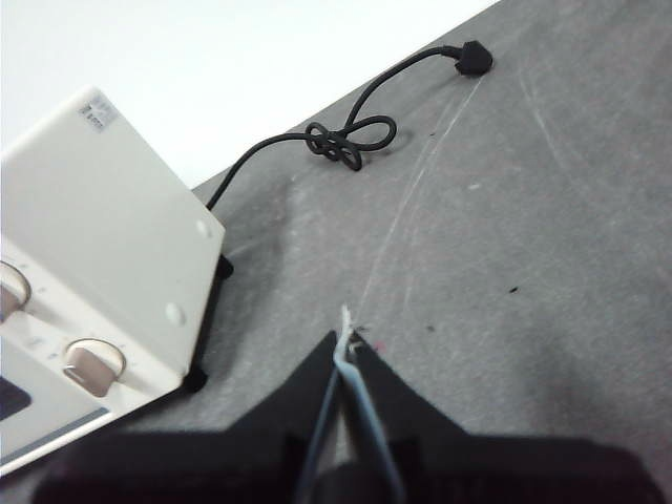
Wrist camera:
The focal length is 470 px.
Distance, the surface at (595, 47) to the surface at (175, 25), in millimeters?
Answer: 529 mm
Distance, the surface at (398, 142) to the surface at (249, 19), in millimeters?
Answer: 320 mm
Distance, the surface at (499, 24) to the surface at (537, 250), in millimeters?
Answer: 428 mm
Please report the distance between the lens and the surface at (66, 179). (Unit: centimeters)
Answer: 31.5 cm
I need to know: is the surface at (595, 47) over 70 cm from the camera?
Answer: no
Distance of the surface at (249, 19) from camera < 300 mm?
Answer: no
